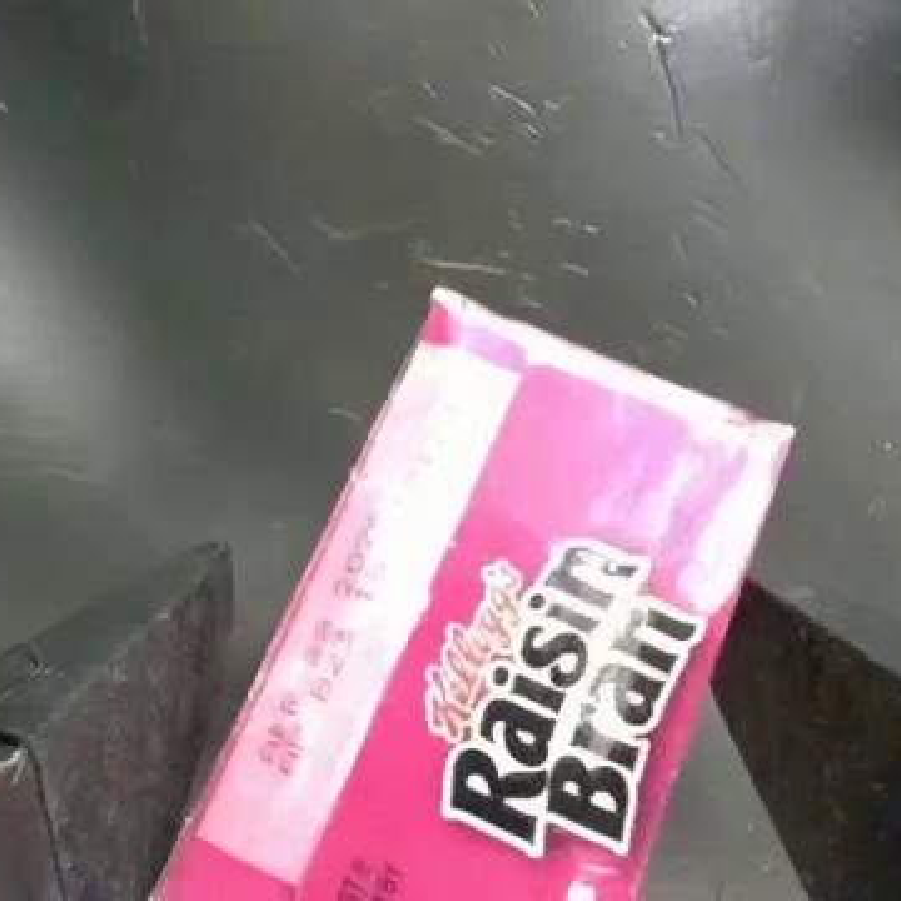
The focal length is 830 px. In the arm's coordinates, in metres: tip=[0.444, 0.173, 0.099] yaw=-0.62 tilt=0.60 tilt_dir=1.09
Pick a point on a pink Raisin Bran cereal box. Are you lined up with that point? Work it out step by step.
Pink Raisin Bran cereal box: pixel (449, 764)
Going straight down, the gripper lands at: (490, 594)
Gap right in the image ~ -0.004 m
Gap up in the image ~ -0.019 m
Image right, in the arm's axes = (cos(yaw), sin(yaw)) = (cos(-0.62), sin(-0.62)) = (0.814, -0.581)
Image up, in the arm's axes = (-sin(yaw), cos(yaw)) = (0.581, 0.814)
Move = gap right * image right + gap up * image up = -0.004 * (0.814, -0.581) + (-0.019) * (0.581, 0.814) = (-0.014, -0.013) m
New position = tip + move = (0.444, 0.173) + (-0.014, -0.013) = (0.430, 0.160) m
Length of the move = sqrt((-0.014)**2 + (-0.013)**2) = 0.019 m
Lined up (within 0.02 m)? 0.019 < 0.02, so yes
